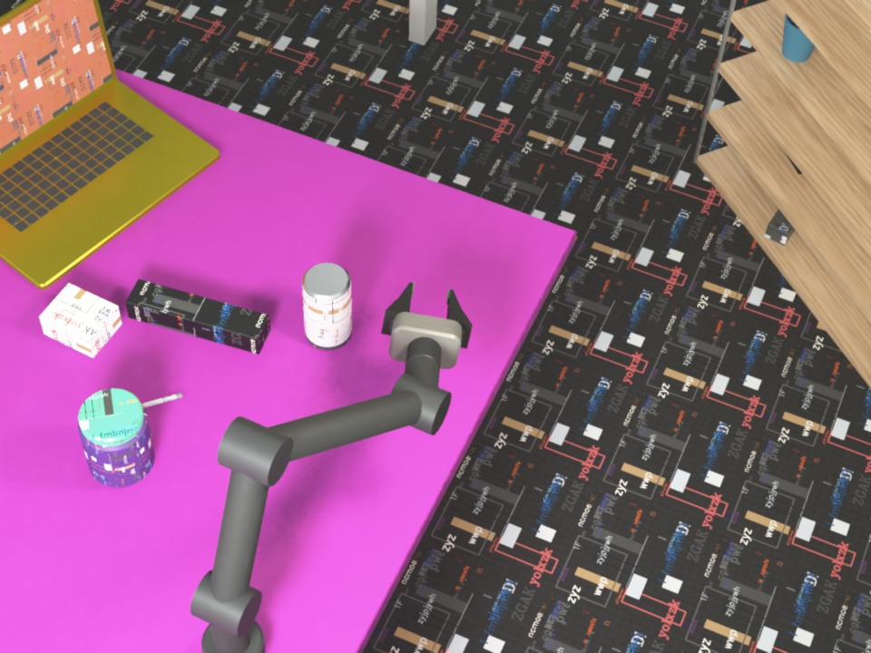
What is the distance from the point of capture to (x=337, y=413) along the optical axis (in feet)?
5.799

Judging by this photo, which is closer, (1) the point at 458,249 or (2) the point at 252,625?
(2) the point at 252,625

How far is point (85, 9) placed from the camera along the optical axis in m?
2.335

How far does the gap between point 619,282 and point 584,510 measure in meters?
0.525

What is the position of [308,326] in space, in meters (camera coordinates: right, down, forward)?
(-0.175, -0.001, 2.137)

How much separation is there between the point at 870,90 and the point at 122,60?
1616 millimetres

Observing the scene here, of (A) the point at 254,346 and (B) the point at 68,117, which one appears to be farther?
(B) the point at 68,117

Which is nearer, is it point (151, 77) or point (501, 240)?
point (501, 240)

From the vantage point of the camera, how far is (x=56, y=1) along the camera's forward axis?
2281 mm

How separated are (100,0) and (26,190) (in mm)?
1293

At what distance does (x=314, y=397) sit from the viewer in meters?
2.119

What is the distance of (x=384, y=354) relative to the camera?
216.7cm

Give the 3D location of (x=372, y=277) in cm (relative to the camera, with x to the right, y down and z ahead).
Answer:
(-9.2, -7.1, 224.9)

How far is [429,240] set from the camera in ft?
7.529

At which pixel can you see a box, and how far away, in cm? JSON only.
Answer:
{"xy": [198, 316], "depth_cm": 215.0}

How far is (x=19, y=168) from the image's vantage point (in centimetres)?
233.9

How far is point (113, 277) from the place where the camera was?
2234 millimetres

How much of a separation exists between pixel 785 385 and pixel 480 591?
72.6cm
